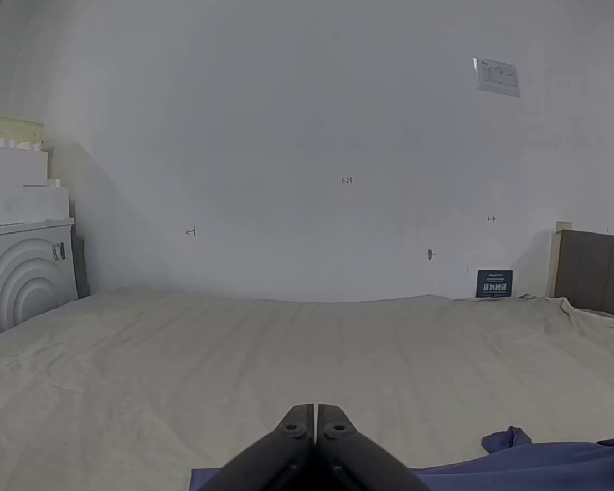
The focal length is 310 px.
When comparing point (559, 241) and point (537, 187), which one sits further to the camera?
point (537, 187)

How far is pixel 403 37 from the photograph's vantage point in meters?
1.098

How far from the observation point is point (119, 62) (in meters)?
1.210

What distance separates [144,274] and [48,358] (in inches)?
29.80

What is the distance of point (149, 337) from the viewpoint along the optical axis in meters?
0.751

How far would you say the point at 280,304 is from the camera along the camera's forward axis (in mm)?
1105

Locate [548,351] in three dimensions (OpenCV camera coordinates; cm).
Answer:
(60.7, 25.4, 60.1)

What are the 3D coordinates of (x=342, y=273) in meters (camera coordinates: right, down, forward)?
(0.139, 0.108, 1.219)

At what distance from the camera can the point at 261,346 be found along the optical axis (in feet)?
2.392

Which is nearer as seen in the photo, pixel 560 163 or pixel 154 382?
pixel 154 382

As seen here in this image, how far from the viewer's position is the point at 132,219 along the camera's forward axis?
1278 mm

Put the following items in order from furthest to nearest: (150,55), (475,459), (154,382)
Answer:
(150,55) > (154,382) > (475,459)

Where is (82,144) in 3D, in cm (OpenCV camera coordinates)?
(-111.5, -52.8, 126.9)

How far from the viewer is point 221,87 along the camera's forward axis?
1.188 m

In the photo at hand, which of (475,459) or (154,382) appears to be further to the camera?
(154,382)

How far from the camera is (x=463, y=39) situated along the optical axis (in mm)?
1071

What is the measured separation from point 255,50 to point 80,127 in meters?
0.956

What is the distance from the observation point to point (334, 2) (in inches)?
43.39

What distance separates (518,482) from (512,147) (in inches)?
50.25

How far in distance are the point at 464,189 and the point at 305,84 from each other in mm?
755

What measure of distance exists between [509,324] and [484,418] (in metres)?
0.513

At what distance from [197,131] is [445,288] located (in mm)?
1210

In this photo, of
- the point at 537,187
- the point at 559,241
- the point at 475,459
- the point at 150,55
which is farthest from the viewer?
the point at 150,55
